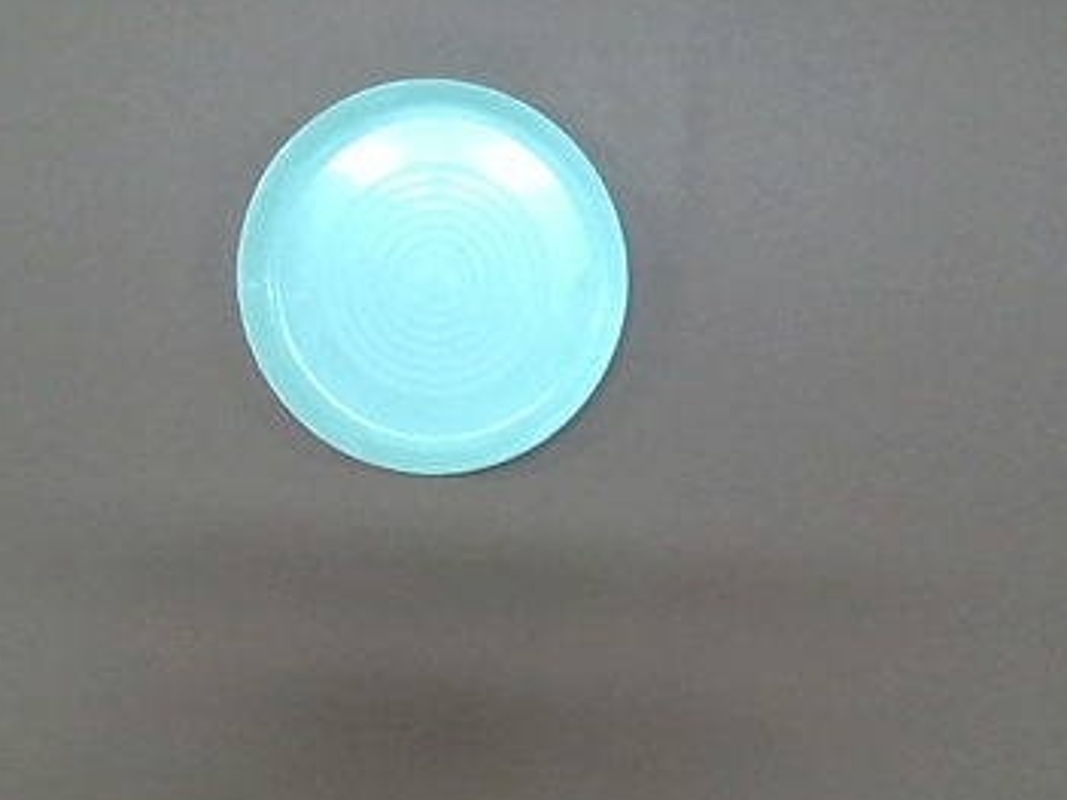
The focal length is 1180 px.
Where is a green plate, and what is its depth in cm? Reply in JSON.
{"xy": [433, 275], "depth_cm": 57.4}
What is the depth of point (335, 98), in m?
0.565
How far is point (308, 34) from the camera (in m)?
0.561
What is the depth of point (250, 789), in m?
0.614
